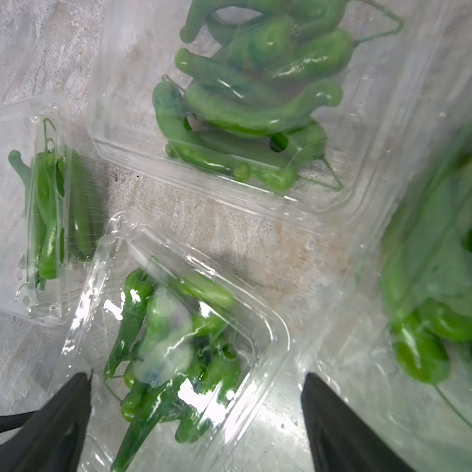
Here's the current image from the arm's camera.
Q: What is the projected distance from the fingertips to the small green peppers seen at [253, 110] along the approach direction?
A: 9.8 centimeters
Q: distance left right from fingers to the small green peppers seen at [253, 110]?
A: 2.6 centimeters to the right
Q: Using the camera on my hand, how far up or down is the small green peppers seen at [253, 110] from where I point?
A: 8.0 centimeters up
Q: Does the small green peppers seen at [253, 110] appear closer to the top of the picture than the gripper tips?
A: yes
